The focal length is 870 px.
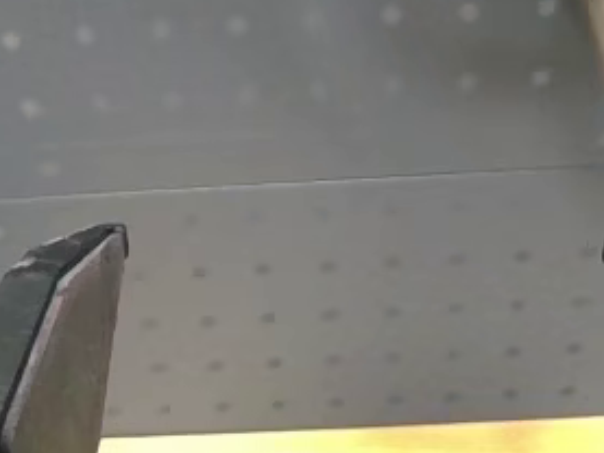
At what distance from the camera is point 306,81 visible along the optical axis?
276mm

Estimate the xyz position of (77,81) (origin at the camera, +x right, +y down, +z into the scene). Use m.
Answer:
(-0.073, -0.047, 0.276)

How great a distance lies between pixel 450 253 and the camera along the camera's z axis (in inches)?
12.35

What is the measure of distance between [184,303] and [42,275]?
0.226m

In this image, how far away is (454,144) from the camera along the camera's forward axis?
28.8 centimetres

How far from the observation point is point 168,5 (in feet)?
0.858

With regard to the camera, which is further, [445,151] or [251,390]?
[251,390]

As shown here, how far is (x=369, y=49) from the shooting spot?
269 mm

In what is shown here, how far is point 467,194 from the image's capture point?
0.299 m

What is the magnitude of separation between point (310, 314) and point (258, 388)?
4.5 cm

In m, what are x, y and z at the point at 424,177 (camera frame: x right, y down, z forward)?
(0.041, -0.017, 0.295)

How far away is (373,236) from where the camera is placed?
30.9 centimetres

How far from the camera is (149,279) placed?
0.321 metres

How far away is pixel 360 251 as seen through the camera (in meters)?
0.313

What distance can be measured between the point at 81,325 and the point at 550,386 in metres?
0.283

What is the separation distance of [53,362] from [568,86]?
0.729 ft

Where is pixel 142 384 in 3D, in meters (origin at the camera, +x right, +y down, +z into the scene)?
(-0.066, 0.064, 0.351)

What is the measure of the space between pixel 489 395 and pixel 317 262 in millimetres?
99

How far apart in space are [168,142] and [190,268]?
53mm

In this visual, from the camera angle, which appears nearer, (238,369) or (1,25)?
(1,25)
